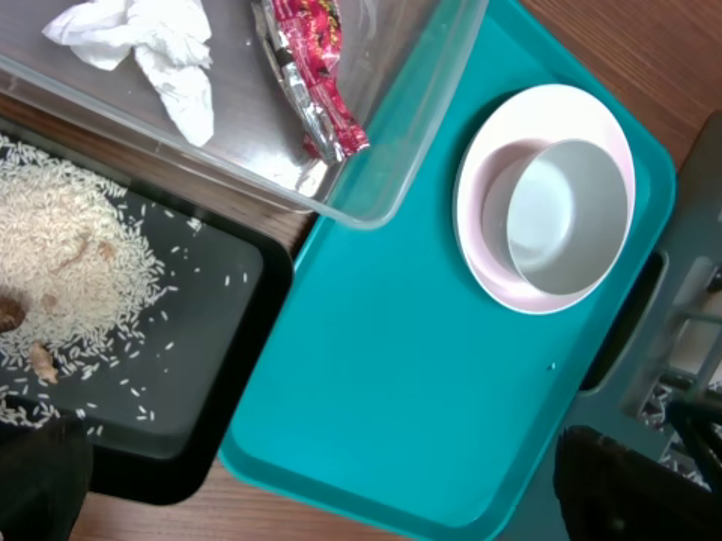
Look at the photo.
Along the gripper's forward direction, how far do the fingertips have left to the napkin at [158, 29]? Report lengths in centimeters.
Roughly 21.6 cm.
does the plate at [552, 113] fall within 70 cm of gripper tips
Yes.
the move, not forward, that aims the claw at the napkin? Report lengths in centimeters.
8.8 cm to the left, then 7.5 cm up.
